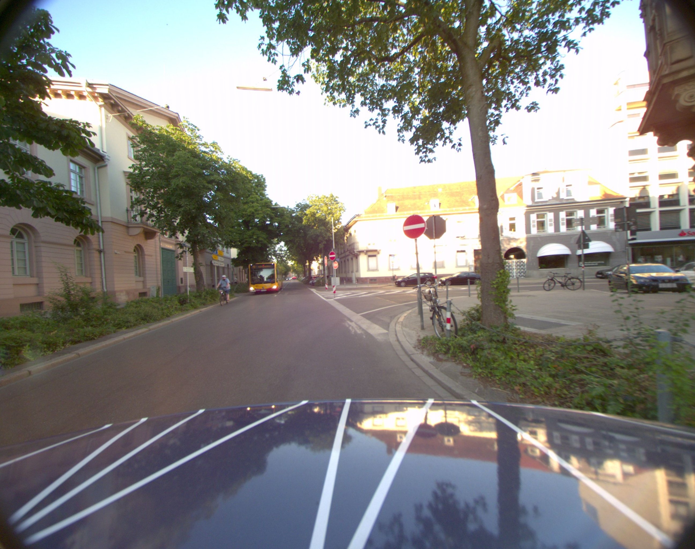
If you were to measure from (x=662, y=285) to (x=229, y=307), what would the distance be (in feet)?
67.3

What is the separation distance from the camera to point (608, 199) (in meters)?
26.4

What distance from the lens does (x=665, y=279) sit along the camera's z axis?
9997 mm

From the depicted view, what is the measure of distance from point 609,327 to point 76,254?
76.4 feet

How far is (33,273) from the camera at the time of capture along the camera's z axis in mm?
11532

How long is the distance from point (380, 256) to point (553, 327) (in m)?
25.7

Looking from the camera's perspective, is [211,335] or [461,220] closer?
[211,335]

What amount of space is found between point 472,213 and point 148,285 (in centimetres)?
3307

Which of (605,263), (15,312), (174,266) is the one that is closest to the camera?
(15,312)

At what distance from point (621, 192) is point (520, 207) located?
10.5 m

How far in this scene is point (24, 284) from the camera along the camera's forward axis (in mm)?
11016

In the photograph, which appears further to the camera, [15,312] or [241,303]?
[241,303]

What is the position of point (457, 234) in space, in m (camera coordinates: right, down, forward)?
(13.29, -5.24, 29.74)

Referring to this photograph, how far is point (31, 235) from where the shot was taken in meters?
11.5

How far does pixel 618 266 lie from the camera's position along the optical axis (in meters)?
23.8

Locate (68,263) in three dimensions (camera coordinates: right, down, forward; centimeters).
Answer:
(-1496, -75, 1302)

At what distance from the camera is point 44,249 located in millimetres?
11806

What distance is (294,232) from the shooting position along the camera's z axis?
107ft

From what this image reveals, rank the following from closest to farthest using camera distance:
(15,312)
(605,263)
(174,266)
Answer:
(15,312) < (174,266) < (605,263)

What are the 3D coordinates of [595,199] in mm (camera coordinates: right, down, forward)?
(27033, -8481, 26714)

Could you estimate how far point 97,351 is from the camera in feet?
19.9

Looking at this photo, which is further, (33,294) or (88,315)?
(33,294)

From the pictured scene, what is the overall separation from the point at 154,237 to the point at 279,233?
586 inches
